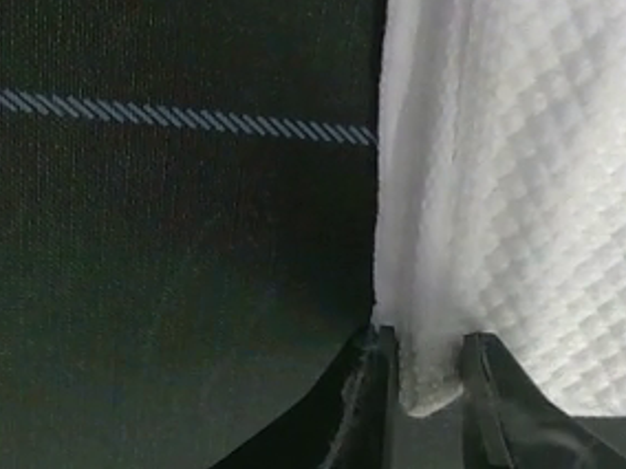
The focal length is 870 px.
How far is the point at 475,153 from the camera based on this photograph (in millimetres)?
141

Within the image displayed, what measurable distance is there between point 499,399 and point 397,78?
0.05 m

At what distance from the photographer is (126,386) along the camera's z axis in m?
0.15

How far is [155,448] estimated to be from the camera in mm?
161

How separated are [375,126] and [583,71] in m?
0.03

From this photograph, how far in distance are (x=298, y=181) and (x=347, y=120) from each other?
0.042 ft

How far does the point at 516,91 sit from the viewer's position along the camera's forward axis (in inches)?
5.36

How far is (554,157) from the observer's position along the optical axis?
14.2cm

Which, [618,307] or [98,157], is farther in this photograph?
[618,307]

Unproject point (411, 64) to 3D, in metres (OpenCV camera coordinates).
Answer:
(0.015, -0.026, 0.133)

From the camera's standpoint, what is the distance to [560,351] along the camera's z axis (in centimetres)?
15.9

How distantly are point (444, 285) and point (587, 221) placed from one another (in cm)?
2.8

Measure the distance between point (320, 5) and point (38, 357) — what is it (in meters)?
0.07

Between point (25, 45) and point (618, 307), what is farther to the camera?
point (618, 307)

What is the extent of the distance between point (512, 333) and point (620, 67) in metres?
0.05

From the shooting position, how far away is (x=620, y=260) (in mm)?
151

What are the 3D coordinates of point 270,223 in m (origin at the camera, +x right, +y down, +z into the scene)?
(-0.006, -0.002, 0.143)

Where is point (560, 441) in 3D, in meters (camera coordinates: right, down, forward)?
(0.027, 0.022, 0.091)

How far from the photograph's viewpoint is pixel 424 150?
0.458ft

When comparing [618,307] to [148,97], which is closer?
[148,97]

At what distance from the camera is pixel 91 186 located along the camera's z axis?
5.36 inches
